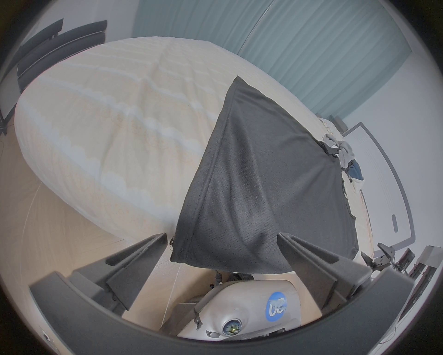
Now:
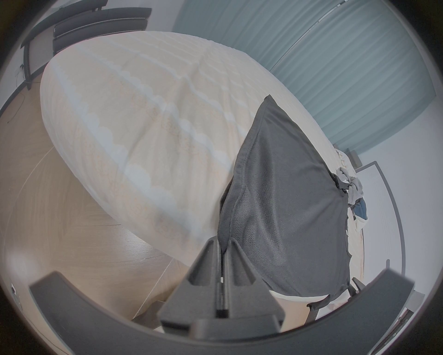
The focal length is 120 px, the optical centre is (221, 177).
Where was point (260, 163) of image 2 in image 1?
[235, 142]
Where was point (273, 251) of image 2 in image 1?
[267, 228]
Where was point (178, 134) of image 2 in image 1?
[144, 133]
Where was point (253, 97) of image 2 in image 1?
[221, 81]
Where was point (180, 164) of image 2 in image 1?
[150, 161]
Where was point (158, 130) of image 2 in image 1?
[125, 134]
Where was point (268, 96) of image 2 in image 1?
[236, 78]
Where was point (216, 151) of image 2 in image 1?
[186, 140]
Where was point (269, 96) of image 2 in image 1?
[238, 77]
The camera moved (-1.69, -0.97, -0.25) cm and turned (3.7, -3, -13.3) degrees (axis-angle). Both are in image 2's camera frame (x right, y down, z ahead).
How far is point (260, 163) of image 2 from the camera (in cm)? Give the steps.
Match in image 1: (235, 142)
Lens distortion: small
Without the rotation = (235, 142) rotated by (-3.7, 3, 13.3) degrees = (248, 155)
Parallax in x = 248 - 260 = -12 px
Pixels from centre = 248 - 221 = 27 px
Depth = (focal length * move right - pixels from centre * move ahead) / parallax = (120 * (-1.69) - 27 * (-0.25)) / (-12) = (-202.8 - (-6.75)) / (-12) = -196.05 / (-12) = 16.3 cm
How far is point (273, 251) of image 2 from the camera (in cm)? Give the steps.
Match in image 1: (267, 228)
Lens distortion: too large to triangulate
Depth by eye ≈ 11.3 cm
